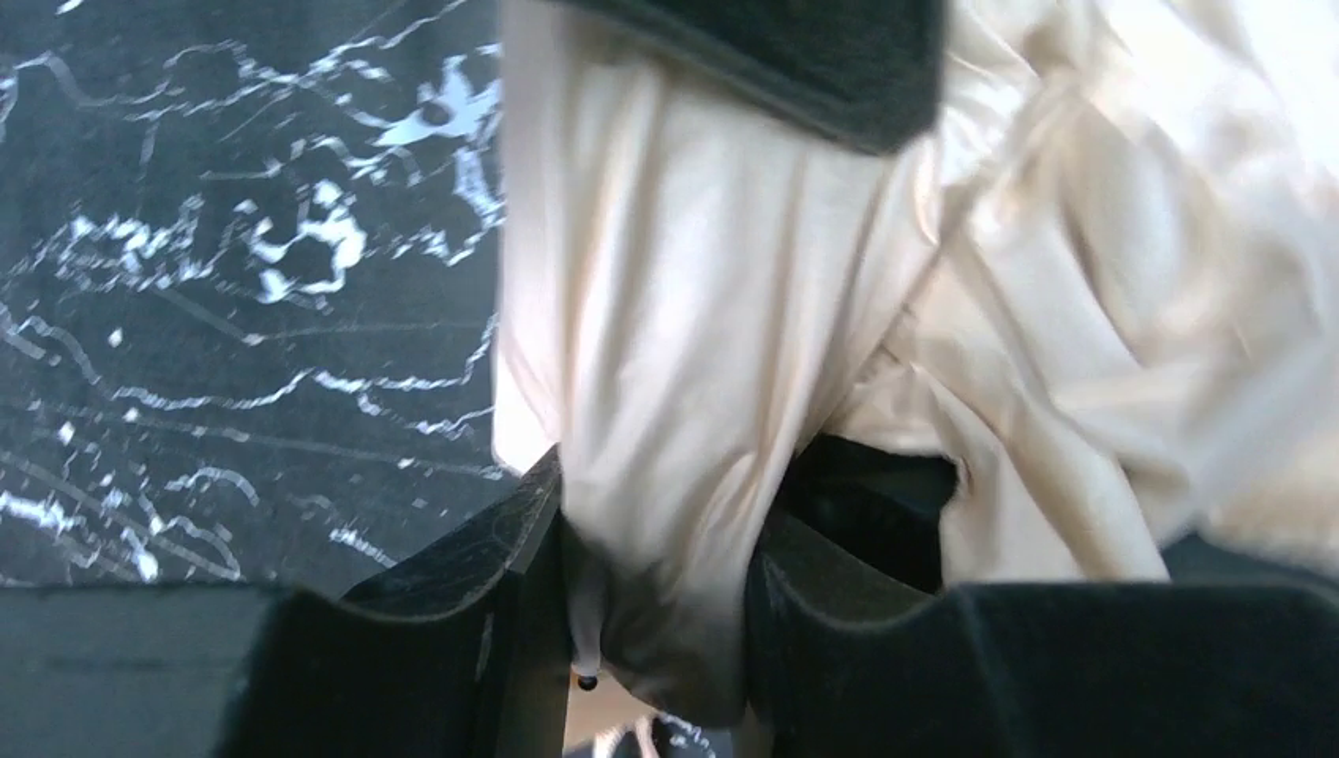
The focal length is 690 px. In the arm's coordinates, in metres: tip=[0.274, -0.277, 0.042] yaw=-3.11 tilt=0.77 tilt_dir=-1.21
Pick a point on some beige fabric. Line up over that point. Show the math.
Beige fabric: at (1025, 299)
Going straight down, the gripper lands at: (676, 442)
Gap right in the picture ≈ 0.072 m
Gap up in the picture ≈ 0.038 m
Picture right, in the arm's axes = (cos(yaw), sin(yaw)) = (cos(-3.11), sin(-3.11)) = (-1.000, -0.032)
Picture up, in the arm's axes = (-sin(yaw), cos(yaw)) = (0.032, -1.000)
Move = gap right * picture right + gap up * picture up = 0.072 * (-1.000, -0.032) + 0.038 * (0.032, -1.000) = (-0.071, -0.040) m
New position = tip + move = (0.274, -0.277) + (-0.071, -0.040) = (0.203, -0.317) m
Length of the move = sqrt((-0.071)^2 + (-0.040)^2) = 0.081 m
Lined up already (within 0.02 m)? 0.081 >= 0.02, so no
